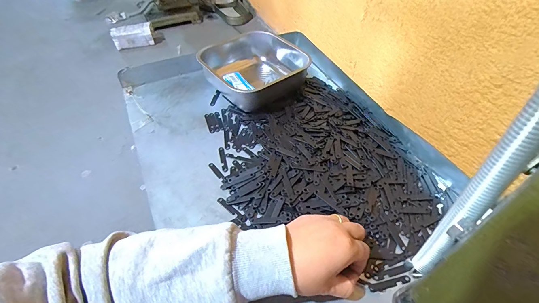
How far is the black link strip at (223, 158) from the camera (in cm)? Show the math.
Edge pixels: (220, 147), (225, 172)
True span ≈ 3.9 cm
Span in the image = √((225 − 220)² + (172 − 147)²) = 25 px
Focal length ≈ 290 px
Depth = focal length × true span ÷ span in the image = 290 × 3.9 ÷ 25 = 45.2 cm
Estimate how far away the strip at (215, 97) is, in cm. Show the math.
Edge pixels: (218, 90), (211, 106)
True span ≈ 3.4 cm
Span in the image = √((218 − 211)² + (106 − 90)²) = 17 px
Depth = focal length × true span ÷ span in the image = 290 × 3.4 ÷ 17 = 58.0 cm
